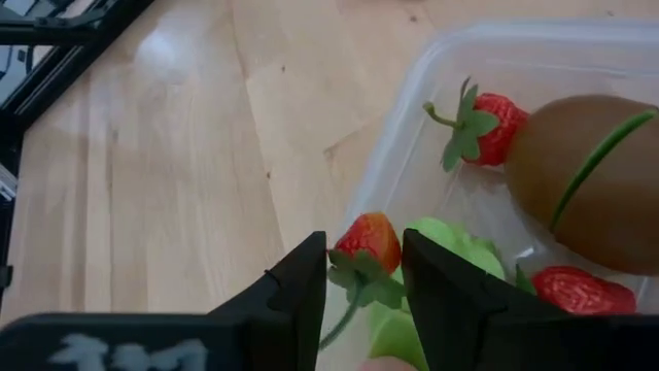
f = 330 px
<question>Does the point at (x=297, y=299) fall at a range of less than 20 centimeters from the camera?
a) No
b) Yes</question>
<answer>b</answer>
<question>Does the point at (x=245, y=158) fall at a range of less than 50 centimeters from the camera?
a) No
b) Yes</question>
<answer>b</answer>
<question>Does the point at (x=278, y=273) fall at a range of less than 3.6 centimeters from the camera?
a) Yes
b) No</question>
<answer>b</answer>
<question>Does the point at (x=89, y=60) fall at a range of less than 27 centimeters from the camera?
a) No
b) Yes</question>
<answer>a</answer>
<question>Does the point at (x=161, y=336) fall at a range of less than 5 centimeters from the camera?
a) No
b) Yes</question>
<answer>b</answer>
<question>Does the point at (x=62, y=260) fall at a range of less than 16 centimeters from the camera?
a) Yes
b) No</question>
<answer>b</answer>
